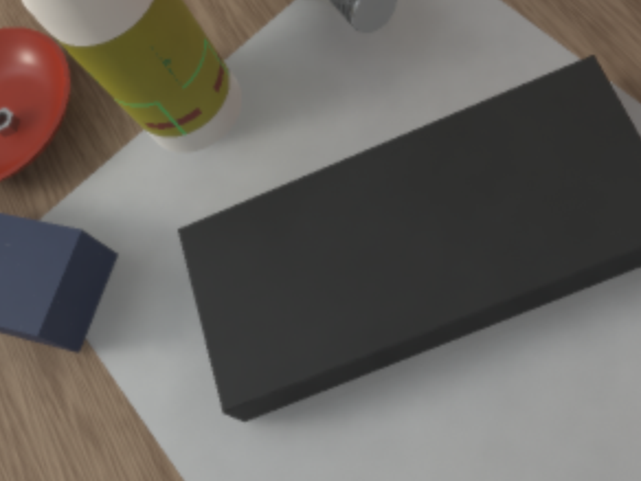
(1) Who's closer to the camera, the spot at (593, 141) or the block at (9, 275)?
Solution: The closer one is the spot at (593, 141).
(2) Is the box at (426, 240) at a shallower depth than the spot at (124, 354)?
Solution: Yes
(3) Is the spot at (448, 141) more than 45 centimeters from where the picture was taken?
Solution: No
